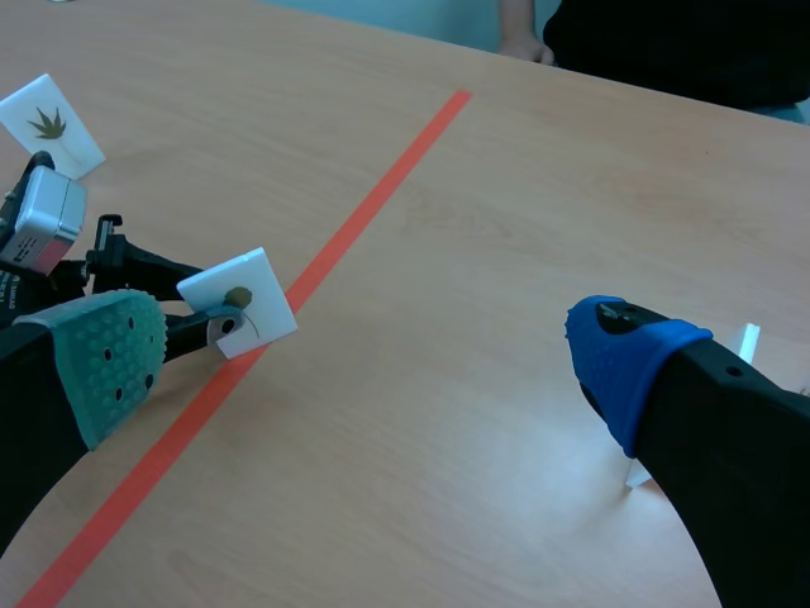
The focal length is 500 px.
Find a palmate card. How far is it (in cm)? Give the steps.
Position in the image: (38, 114)
Opposite edges: (27, 149), (77, 114)
Span in pixels = sqrt((77 - 27)**2 + (149 - 114)**2) = 61 px
Real span ~ 5.7 cm
Depth = focal length * real span / span in pixels = 500 * 5.7 / 61 = 46.7 cm
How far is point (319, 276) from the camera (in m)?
0.425
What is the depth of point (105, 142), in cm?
55.1
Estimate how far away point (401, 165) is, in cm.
51.3
